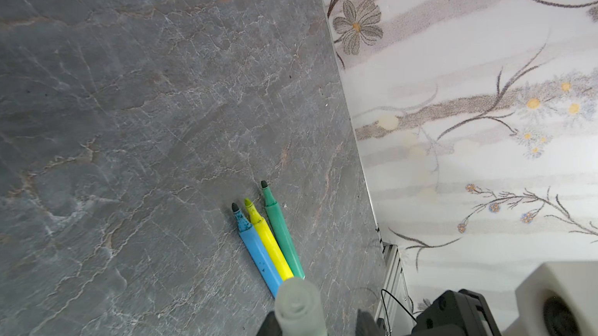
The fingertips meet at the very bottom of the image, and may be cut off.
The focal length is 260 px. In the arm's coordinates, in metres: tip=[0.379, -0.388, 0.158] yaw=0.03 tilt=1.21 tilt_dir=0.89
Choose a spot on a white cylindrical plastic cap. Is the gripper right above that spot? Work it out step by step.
White cylindrical plastic cap: pixel (295, 287)
Where the gripper would land: (319, 323)
Offset right in the picture ≈ -0.015 m
Offset up in the picture ≈ 0.012 m
Picture right, in the arm's axes = (cos(yaw), sin(yaw)) = (cos(0.03), sin(0.03)) = (1.000, 0.030)
Picture up, in the arm's axes = (-sin(yaw), cos(yaw)) = (-0.030, 1.000)
Move = offset right × picture right + offset up × picture up = -0.015 × (1.000, 0.030) + 0.012 × (-0.030, 1.000) = (-0.015, 0.012) m
New position = tip + move = (0.379, -0.388) + (-0.015, 0.012) = (0.364, -0.376) m
Length of the move = √((-0.015)² + 0.012²) = 0.019 m
Lined up (within 0.02 m)? 0.019 < 0.02, so yes
